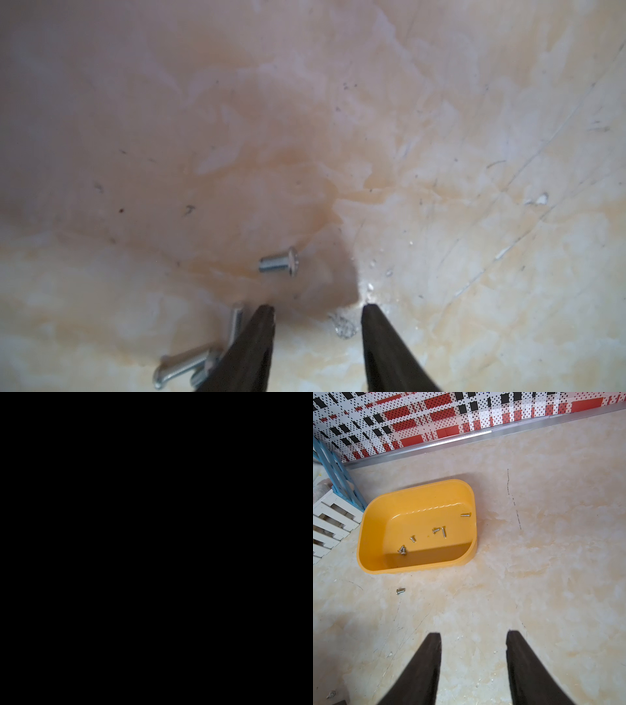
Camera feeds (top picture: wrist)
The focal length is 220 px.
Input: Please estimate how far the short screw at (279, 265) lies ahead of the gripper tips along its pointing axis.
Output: Something like 1.0 cm.
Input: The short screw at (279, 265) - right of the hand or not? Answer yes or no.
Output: No.
